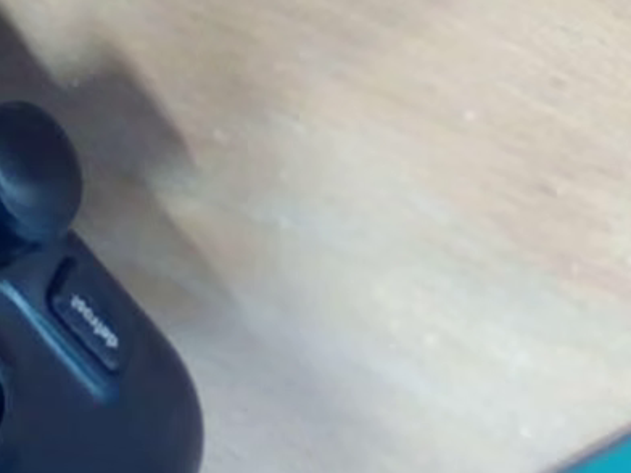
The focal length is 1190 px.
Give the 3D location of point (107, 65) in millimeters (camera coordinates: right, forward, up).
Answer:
(-53, 303, 44)

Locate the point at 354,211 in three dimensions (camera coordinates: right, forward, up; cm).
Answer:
(1.1, 31.8, 0.7)

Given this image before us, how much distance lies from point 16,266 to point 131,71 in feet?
0.209

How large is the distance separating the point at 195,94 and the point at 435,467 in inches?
5.79

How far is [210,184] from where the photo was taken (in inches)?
12.68

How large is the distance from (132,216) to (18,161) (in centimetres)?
8.5

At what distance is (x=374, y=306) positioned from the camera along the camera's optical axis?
13.37 inches

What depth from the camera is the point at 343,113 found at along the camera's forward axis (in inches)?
11.72

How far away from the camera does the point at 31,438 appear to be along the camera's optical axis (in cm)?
26.2

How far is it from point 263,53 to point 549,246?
0.087 meters

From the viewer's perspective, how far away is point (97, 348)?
28.6 centimetres

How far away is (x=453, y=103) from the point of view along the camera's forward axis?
0.946 ft

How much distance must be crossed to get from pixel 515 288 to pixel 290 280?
2.40 inches

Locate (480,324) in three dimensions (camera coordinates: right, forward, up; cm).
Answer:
(4.4, 33.4, -2.4)

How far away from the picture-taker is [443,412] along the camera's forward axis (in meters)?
0.362

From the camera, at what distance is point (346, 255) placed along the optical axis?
12.96 inches

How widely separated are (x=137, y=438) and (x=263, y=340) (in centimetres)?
7.3

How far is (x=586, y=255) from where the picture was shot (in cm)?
31.1
